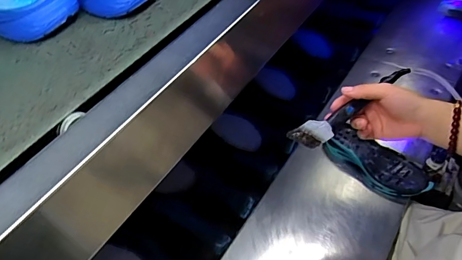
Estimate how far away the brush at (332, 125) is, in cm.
49.9
